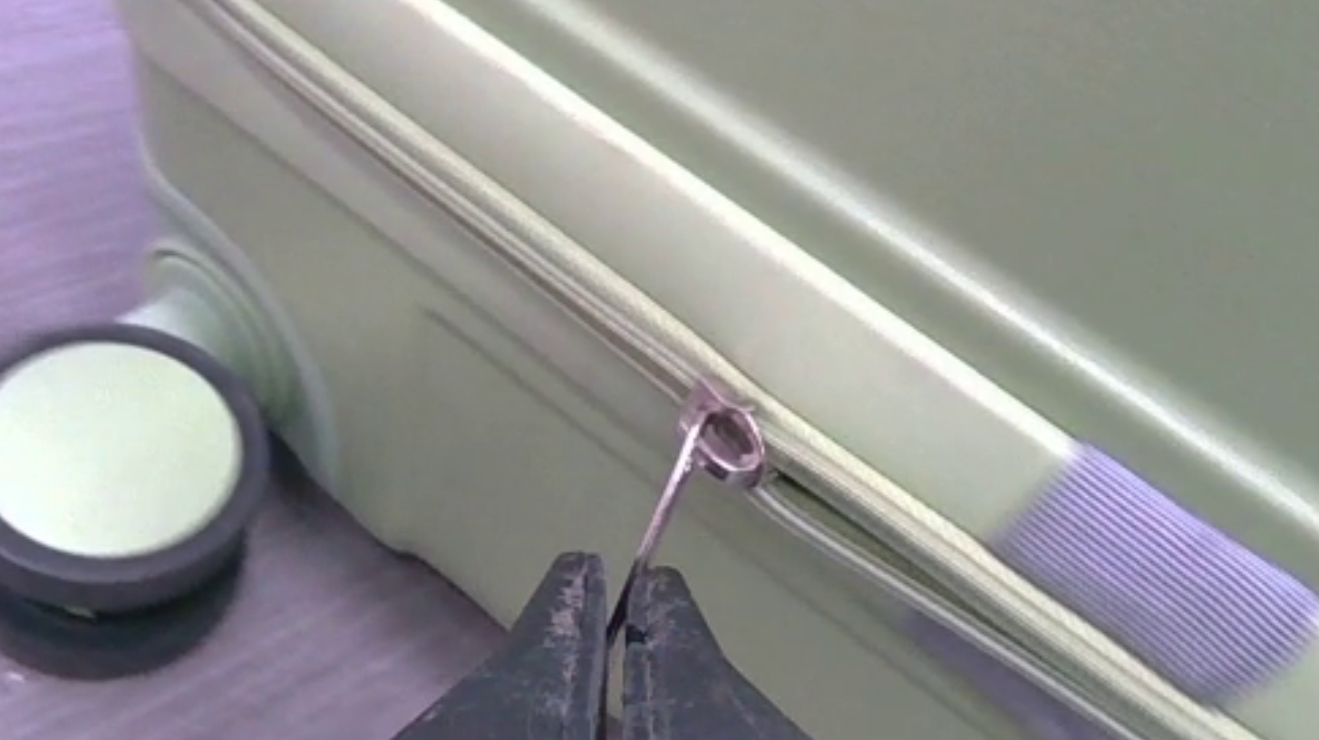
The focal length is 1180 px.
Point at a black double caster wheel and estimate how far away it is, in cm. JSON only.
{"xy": [104, 444], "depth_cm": 21.1}
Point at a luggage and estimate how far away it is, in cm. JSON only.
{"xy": [1159, 145], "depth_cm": 11.7}
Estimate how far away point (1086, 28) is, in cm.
11.5
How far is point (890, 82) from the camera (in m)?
0.129
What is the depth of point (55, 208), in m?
0.310
